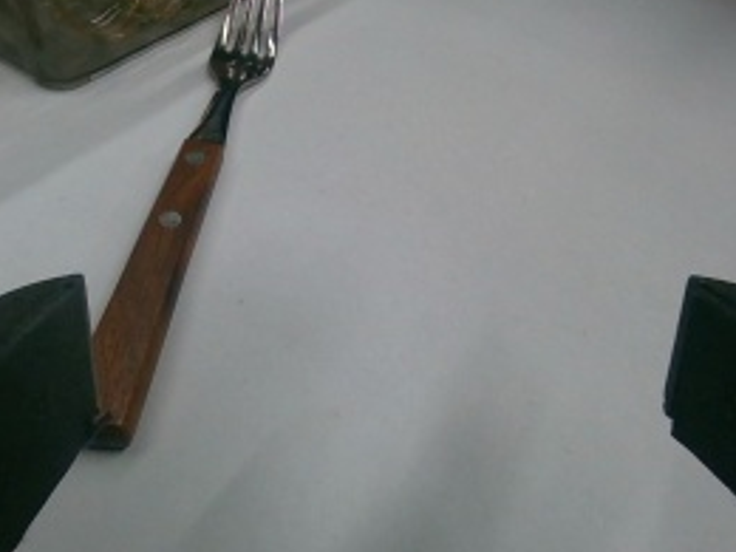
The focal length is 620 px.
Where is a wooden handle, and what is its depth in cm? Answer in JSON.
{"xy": [134, 326], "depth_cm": 14.4}
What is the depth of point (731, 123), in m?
0.267
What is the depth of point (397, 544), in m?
0.130
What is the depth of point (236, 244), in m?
0.180
